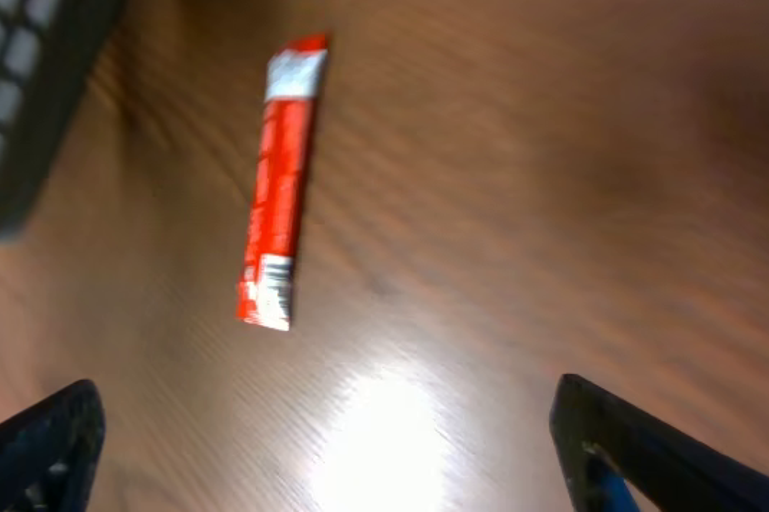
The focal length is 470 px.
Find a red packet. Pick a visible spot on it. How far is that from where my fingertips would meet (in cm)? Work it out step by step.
Where the fingertips would meet: pixel (319, 422), depth ≈ 9.5 cm
Red packet: pixel (298, 64), depth ≈ 24.7 cm
Forward = object depth − fingertip depth = 24.7 − 9.5 = 15.2 cm
Right of the fingertips ≈ -1.2 cm
Down from the fingertips ≈ -13.4 cm
Distance = √(forward² + right² + down²) = √(15.2² + (-1.2)² + (-13.4)²) = 20.3 cm
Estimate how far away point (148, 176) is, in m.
0.314
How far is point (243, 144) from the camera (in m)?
0.274
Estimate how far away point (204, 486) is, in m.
0.285
